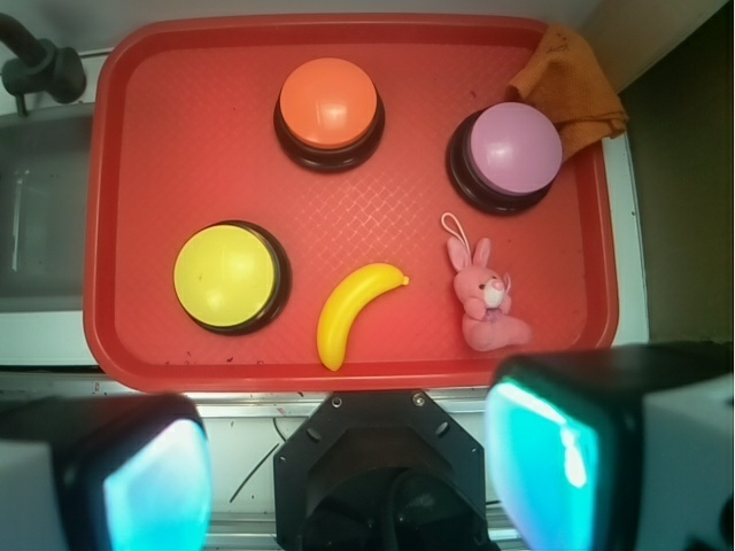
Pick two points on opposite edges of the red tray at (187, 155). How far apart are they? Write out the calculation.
Real size ≈ 44.1 cm
Edge pixels: (88, 206), (607, 198)
Size in the image = √((607 - 88)² + (206 - 198)²) = 519 px
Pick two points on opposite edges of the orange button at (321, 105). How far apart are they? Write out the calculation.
Real size ≈ 7.5 cm
Edge pixels: (283, 118), (374, 88)
Size in the image = √((374 - 283)² + (118 - 88)²) = 96 px
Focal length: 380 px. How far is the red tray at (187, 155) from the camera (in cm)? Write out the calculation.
Distance from the camera = focal length × real size / size in the image = 380 × 44.1 / 519 = 32.3 cm
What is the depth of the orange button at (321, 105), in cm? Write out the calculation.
Distance from the camera = focal length × real size / size in the image = 380 × 7.5 / 96 = 29.7 cm
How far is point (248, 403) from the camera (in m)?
0.316
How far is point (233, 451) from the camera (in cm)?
31.4
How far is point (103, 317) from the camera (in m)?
0.307
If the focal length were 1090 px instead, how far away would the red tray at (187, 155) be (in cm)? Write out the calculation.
Distance from the camera = focal length × real size / size in the image = 1090 × 44.1 / 519 = 92.6 cm
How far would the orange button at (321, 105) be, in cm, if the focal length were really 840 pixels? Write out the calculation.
Distance from the camera = focal length × real size / size in the image = 840 × 7.5 / 96 = 65.6 cm
